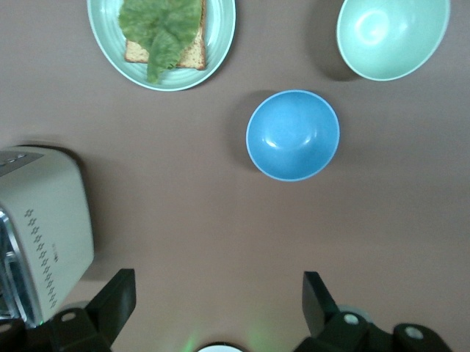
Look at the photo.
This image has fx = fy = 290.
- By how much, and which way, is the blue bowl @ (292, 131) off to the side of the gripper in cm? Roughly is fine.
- 10 cm to the right
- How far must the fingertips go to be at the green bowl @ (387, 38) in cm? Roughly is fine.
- around 42 cm
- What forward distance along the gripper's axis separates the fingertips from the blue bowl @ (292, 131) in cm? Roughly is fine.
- around 30 cm
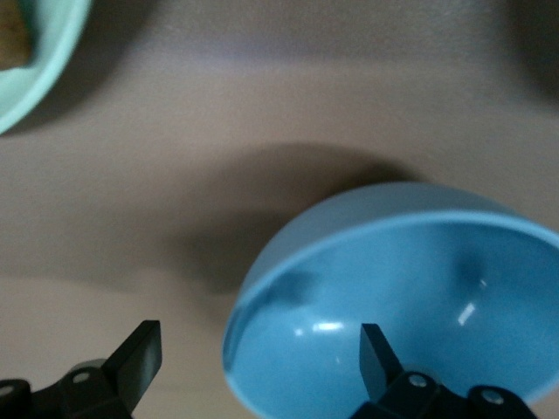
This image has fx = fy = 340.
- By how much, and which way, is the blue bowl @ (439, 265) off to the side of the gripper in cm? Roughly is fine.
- 9 cm to the right
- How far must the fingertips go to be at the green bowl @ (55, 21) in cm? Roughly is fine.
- around 15 cm
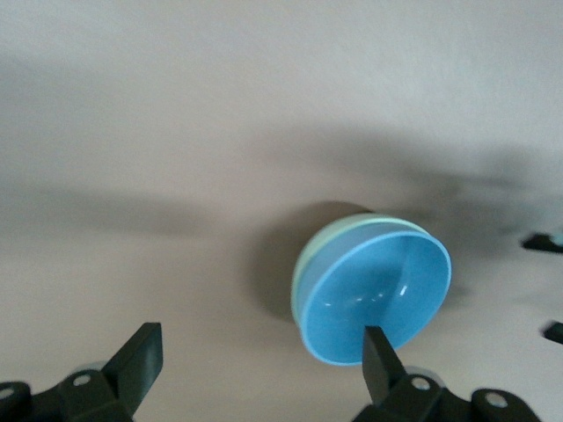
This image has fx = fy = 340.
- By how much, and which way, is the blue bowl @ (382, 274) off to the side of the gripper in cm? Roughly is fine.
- 10 cm to the right
